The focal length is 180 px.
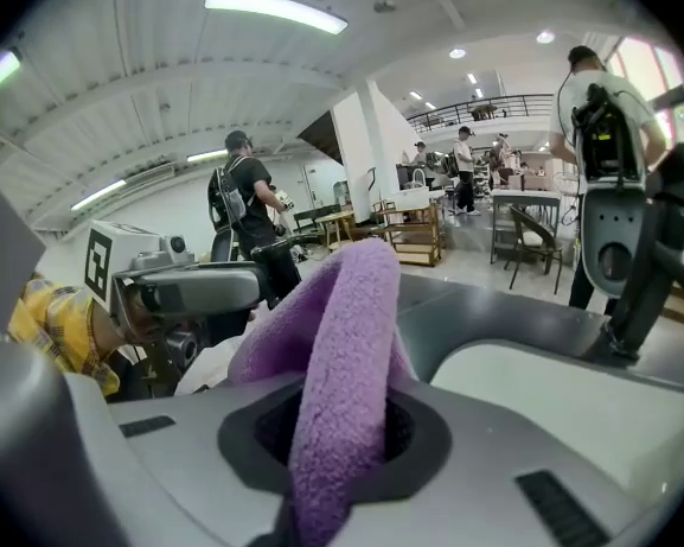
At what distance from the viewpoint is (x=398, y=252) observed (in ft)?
7.416

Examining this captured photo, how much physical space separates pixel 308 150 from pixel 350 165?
93.94 inches

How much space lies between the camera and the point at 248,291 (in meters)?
0.108

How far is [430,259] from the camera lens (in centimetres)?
189.8

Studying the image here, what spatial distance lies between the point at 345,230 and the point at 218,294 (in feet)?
11.018

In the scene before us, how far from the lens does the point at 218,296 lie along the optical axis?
0.338 ft

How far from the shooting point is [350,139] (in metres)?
2.947

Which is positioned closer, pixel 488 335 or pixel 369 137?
pixel 488 335

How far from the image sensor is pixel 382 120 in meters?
2.126

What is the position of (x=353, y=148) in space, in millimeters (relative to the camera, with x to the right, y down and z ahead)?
(231, -2367, 3032)

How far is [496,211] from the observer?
149.6 cm

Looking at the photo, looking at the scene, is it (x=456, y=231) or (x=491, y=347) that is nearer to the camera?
(x=491, y=347)

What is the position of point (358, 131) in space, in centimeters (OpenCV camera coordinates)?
(33.0, -276.6, 297.2)

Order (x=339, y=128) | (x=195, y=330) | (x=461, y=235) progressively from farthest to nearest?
(x=339, y=128) > (x=461, y=235) > (x=195, y=330)

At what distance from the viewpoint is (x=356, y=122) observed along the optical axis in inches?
114.05

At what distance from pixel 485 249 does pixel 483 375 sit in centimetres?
254.6

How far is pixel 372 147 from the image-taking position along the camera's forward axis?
2.302m

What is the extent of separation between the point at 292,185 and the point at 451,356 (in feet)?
17.955

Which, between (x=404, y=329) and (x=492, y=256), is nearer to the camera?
(x=404, y=329)

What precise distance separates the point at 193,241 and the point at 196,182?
1.502 metres

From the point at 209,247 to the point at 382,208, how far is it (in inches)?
169.60

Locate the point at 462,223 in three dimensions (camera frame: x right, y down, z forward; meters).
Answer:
(1.723, -0.721, 2.250)

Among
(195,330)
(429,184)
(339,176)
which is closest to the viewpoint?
(195,330)
